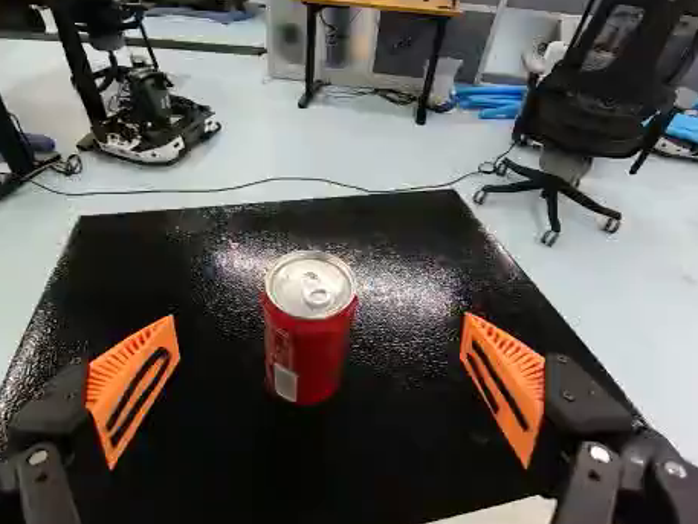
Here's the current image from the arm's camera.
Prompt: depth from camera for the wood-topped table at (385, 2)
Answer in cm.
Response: 212.2 centimetres

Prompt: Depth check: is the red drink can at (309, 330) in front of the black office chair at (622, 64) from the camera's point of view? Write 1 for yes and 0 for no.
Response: 1

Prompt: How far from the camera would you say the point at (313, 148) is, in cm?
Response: 220.5 centimetres

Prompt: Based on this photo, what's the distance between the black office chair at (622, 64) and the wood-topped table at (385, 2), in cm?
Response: 135.5 centimetres

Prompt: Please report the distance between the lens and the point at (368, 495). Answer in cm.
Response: 23.3 centimetres

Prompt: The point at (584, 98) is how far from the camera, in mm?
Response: 1542 millimetres

